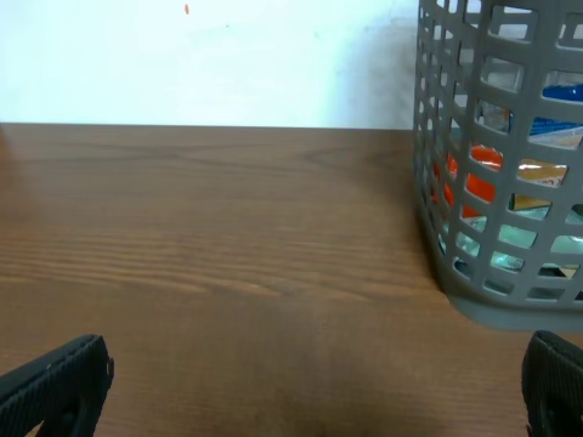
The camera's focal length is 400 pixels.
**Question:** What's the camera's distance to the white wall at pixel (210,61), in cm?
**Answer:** 58.6

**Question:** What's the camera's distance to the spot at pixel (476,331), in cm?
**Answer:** 29.9

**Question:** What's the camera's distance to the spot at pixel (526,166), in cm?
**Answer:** 22.3

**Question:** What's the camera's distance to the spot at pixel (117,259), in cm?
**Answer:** 38.0

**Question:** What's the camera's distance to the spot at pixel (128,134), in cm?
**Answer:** 62.9

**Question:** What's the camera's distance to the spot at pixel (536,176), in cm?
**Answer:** 22.5

